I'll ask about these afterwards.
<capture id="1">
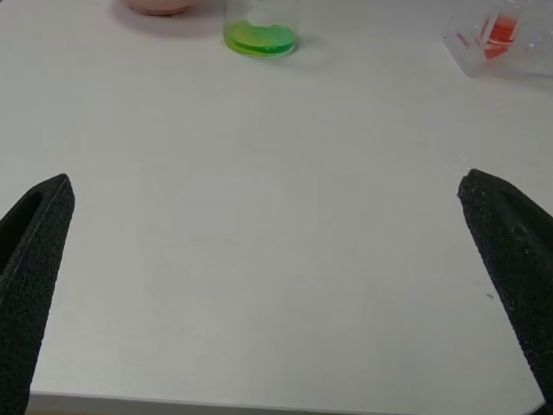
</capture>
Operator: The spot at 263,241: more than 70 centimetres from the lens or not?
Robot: No
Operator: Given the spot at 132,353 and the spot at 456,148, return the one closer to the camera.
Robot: The spot at 132,353
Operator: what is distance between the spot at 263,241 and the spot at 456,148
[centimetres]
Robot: Roughly 18.8 centimetres
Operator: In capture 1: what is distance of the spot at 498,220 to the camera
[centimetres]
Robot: Roughly 10.9 centimetres
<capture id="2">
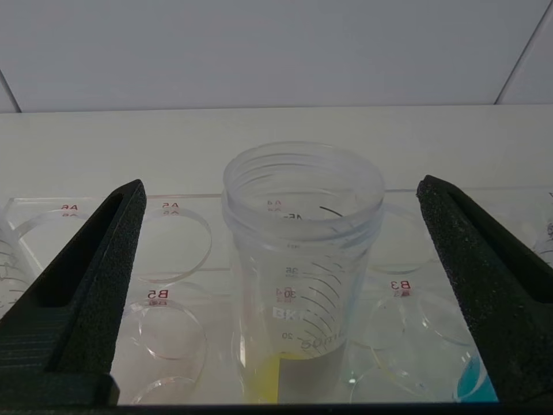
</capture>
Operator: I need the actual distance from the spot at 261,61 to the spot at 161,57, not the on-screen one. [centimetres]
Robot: Roughly 12.1 centimetres
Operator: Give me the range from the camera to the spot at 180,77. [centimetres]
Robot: Roughly 45.9 centimetres
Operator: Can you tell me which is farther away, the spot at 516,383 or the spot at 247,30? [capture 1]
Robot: The spot at 247,30
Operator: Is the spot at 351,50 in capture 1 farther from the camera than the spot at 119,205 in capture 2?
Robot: Yes
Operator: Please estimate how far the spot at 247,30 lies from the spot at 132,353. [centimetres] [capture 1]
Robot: Roughly 33.9 centimetres
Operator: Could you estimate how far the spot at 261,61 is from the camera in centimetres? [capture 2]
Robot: Roughly 45.5 centimetres
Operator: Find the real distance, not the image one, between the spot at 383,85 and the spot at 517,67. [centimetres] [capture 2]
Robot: Roughly 16.7 centimetres
